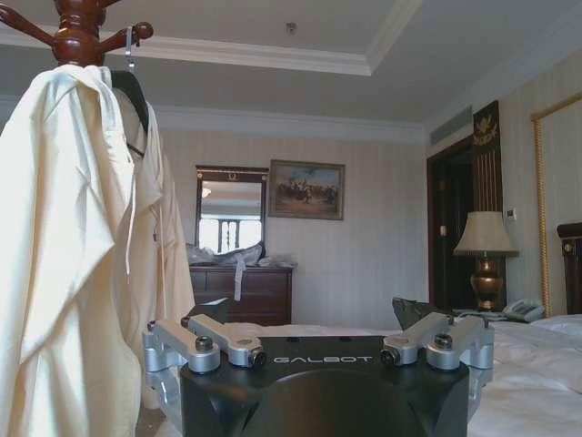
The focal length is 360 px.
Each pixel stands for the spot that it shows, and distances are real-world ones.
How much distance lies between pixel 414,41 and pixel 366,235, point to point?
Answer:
Best guess: 2.00 m.
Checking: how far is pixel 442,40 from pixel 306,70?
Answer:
It's about 1.06 m.
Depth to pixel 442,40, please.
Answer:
Its depth is about 2.55 m.
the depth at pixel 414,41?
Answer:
Maybe 2.56 m.
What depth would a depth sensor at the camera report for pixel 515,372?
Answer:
Around 1.07 m.
